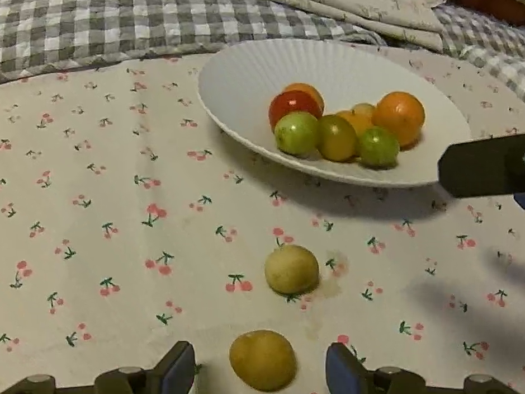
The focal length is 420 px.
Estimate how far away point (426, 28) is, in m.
0.452
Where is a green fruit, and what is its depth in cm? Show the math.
Location: (379, 148)
Opposite edges: (379, 127), (379, 168)
Size in the image = 168 - 127 = 41 px
Actual size: about 2.6 cm
Depth = focal length * actual size / size in the image = 420 * 2.6 / 41 = 26.6 cm
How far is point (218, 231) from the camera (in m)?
0.243
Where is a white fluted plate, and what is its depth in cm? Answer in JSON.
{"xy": [242, 77], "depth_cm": 31.8}
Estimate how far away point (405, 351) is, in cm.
20.0
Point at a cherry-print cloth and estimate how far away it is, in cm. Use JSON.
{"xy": [69, 226], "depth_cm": 23.0}
